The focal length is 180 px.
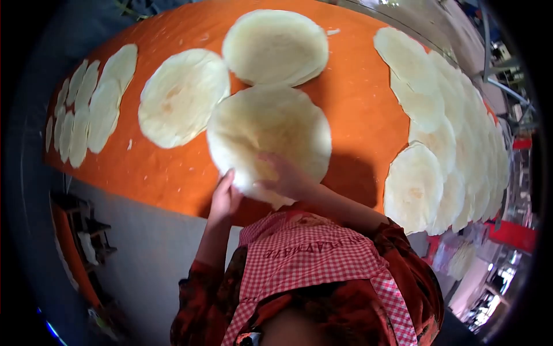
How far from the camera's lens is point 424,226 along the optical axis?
1.872 ft

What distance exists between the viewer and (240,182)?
39.8 cm

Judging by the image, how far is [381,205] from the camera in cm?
56.8

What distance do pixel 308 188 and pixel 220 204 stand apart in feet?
0.646

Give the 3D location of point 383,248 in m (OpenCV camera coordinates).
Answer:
(0.175, 0.118, 0.226)

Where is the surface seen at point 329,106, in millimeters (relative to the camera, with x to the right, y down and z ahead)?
(184, -226, 537)

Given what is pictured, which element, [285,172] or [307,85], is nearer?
[285,172]

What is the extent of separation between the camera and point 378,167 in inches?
22.04

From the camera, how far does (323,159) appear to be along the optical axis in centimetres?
54.3

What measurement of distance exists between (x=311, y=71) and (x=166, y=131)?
0.532 meters

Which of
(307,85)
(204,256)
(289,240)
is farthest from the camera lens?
(307,85)

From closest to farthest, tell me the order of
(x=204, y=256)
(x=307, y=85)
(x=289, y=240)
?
(x=289, y=240), (x=204, y=256), (x=307, y=85)

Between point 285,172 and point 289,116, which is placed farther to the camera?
point 289,116

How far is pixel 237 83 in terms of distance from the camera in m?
0.510

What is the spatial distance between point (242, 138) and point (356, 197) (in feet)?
1.372

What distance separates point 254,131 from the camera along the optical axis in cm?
51.9

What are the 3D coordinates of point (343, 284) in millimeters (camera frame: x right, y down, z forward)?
(87, 138, 178)

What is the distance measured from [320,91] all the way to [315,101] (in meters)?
0.046

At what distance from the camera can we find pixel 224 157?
0.394m

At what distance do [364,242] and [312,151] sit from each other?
0.339m

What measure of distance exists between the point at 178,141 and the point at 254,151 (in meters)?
0.272

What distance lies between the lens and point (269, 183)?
0.346m

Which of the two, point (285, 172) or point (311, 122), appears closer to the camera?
point (285, 172)
